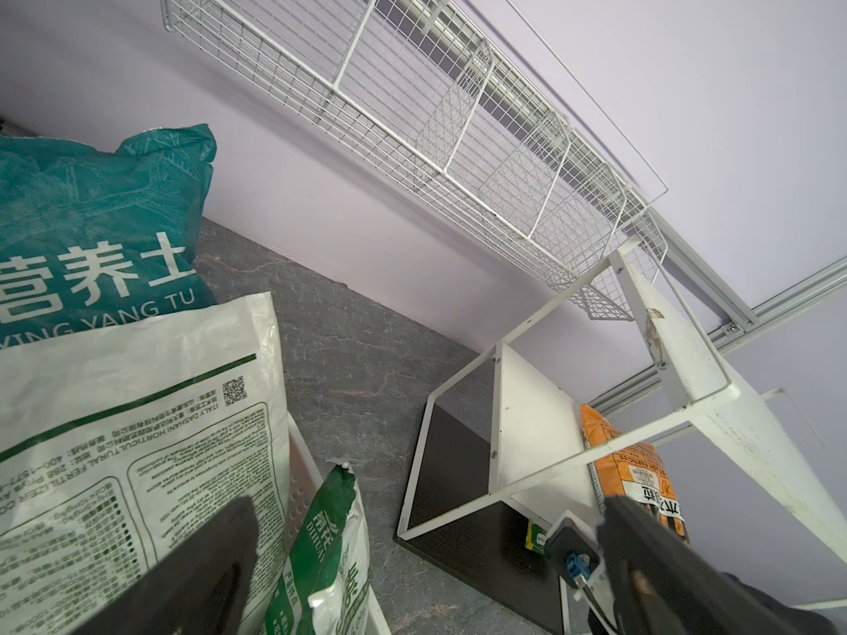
### Project the fingertip-to-green packet at (320, 596) vector onto the approach axis: how long is it? A rough figure will do. Use a full sentence.
Ignoring sideways offset, the green packet at (320, 596) is ahead of the fingertips along the approach axis by 42mm.

### Give me the in-plane correction for aiming the gripper at the green packet at (320, 596). A rough figure will do. Use a full sentence.
To center the green packet at (320, 596) on the tool axis, the gripper moves 55mm to the left and 120mm down.

### Find the left/right offset of the orange bag at (630, 472) relative to the tips of the gripper. A rough figure will do. Use a full sentence.
I need to move sideways to line up with the orange bag at (630, 472), and the move is 234mm to the right.

